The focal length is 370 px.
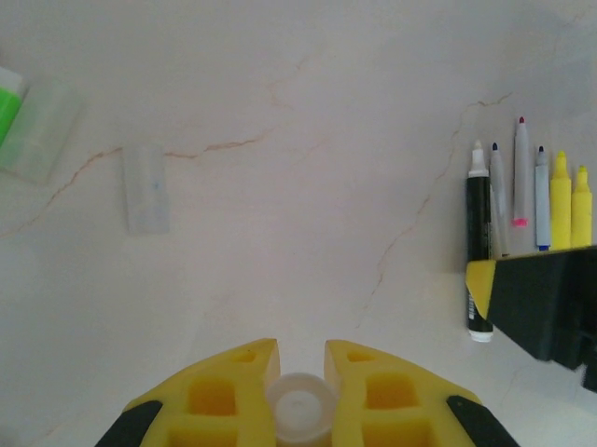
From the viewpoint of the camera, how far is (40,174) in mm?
134

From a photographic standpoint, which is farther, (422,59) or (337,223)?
(422,59)

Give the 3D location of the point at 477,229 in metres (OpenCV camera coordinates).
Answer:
(0.120, 0.004, 0.246)

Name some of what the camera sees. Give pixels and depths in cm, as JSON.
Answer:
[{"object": "translucent white pen cap", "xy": [300, 407], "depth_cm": 6.2}]

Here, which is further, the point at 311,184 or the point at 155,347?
the point at 311,184

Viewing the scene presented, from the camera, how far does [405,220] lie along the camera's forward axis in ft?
0.75

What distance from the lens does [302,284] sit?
0.19 m

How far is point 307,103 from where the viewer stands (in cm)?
19.3

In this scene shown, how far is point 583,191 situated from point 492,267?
19.6 centimetres

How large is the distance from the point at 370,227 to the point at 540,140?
20.6cm

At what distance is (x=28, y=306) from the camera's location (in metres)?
0.13

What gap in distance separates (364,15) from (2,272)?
0.22m

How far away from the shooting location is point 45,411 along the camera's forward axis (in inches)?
5.23

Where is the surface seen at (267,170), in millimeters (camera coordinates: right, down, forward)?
(-16, -26, 181)

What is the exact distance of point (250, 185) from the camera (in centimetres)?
17.6

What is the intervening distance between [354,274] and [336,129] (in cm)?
8.1

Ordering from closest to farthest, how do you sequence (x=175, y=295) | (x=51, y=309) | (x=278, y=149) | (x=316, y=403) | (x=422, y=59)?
(x=316, y=403), (x=51, y=309), (x=175, y=295), (x=278, y=149), (x=422, y=59)

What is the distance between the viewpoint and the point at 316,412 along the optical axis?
61mm
